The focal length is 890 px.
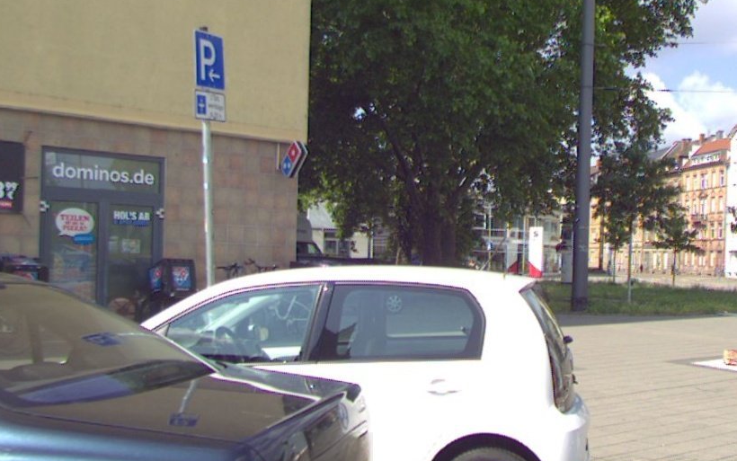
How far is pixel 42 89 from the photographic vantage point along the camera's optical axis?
13154mm

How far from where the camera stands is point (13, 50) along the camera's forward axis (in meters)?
12.9

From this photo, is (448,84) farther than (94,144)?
Yes

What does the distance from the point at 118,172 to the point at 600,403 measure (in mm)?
8177

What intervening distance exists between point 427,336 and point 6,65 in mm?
9250

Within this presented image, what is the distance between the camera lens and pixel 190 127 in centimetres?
1467

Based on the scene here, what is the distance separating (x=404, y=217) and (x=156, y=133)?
36.2 m

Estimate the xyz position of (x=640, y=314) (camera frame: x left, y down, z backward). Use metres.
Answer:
(-6.65, 2.00, -21.60)

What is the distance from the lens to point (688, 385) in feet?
36.4

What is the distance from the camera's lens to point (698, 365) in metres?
13.0

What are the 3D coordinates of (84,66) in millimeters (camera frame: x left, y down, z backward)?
(4233, -2349, -13549)

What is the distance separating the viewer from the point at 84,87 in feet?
44.4

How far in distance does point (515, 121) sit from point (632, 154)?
3595 mm

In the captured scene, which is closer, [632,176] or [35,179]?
[35,179]

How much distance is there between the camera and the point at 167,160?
570 inches

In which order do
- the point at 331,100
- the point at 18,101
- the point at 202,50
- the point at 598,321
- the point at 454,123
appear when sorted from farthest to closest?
the point at 331,100 → the point at 454,123 → the point at 598,321 → the point at 18,101 → the point at 202,50

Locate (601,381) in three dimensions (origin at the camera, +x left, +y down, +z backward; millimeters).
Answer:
(-2958, 1845, -11202)

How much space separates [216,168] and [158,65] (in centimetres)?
187

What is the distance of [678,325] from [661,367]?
6.96 metres

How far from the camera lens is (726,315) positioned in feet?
72.8

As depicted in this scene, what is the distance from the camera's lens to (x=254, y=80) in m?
15.4

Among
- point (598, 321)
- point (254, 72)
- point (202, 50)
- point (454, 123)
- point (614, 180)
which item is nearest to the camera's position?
point (202, 50)
